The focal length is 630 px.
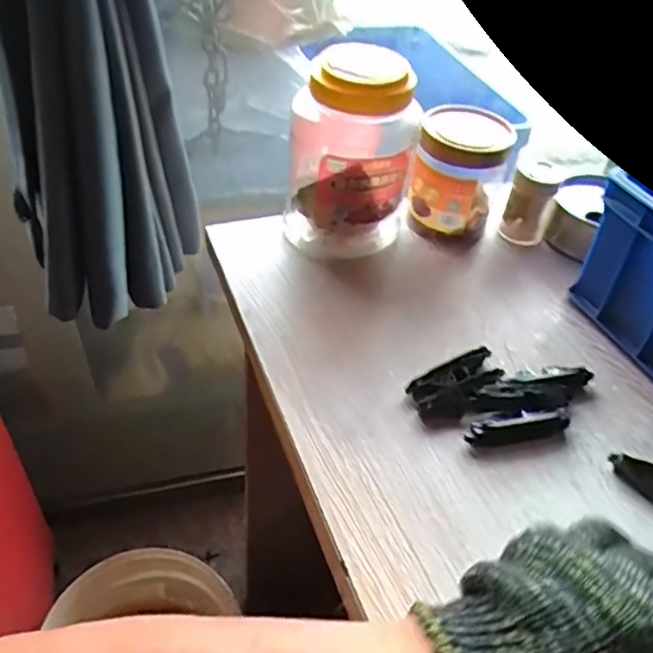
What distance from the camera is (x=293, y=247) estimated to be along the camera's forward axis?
622 millimetres

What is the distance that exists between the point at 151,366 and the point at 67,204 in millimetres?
777

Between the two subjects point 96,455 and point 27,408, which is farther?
point 96,455

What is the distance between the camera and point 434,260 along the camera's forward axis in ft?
2.034

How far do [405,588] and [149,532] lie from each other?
35.48 inches

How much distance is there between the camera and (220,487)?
3.896 feet

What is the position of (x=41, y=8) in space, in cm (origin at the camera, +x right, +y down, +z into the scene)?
(-22.2, -24.8, 49.3)

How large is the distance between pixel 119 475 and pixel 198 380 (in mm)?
289

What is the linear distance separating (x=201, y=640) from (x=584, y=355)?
1.257ft

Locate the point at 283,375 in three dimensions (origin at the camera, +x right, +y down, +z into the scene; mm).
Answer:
(-33, 37, 484)

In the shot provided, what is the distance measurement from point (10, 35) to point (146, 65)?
0.384 feet

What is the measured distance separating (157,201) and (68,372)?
709 mm

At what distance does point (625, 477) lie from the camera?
439 millimetres

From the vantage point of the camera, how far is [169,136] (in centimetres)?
65.2

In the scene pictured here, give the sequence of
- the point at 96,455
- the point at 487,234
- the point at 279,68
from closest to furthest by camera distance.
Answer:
the point at 487,234
the point at 279,68
the point at 96,455

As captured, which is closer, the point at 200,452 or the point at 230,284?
the point at 230,284

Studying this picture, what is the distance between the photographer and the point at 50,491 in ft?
4.560

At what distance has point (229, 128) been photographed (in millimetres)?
1087

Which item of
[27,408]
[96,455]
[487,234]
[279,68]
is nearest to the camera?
[487,234]

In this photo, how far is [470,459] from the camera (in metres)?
0.446

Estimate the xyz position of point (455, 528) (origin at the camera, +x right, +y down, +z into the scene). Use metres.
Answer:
(0.084, 0.131, 0.411)

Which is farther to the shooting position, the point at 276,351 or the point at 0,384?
the point at 0,384

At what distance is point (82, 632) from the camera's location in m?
0.302
